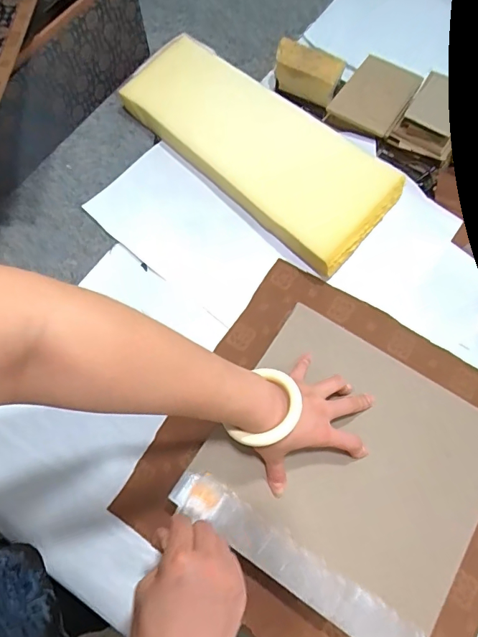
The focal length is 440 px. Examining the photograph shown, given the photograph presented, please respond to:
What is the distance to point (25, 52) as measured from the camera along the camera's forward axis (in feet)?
1.91

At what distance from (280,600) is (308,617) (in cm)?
3.5

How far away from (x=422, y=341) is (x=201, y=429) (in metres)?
0.32

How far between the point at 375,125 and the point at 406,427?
476 mm

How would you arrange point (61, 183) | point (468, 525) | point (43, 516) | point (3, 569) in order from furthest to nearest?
point (61, 183)
point (43, 516)
point (468, 525)
point (3, 569)

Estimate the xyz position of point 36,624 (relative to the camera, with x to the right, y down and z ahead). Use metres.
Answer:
(-0.193, 0.291, 0.418)

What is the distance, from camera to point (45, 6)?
0.61m

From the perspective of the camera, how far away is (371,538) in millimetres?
488

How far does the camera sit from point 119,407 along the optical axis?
30.6cm

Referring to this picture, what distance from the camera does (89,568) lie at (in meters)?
0.51

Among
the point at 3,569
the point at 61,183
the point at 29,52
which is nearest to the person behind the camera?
the point at 3,569

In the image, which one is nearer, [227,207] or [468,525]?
[468,525]

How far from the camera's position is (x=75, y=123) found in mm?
727

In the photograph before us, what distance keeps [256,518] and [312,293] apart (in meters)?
0.30

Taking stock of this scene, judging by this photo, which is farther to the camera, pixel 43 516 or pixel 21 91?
pixel 21 91

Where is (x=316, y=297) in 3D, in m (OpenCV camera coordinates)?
(0.110, -0.030, 0.619)

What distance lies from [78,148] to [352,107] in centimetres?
45.0

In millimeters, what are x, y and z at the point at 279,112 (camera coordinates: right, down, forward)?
(63, -323, 687)

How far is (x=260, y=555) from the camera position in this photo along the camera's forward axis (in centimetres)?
47.3

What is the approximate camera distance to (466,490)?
0.49m

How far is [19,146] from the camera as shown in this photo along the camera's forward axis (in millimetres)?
652

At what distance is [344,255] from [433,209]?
0.15 meters

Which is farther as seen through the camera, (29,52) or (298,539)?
(29,52)
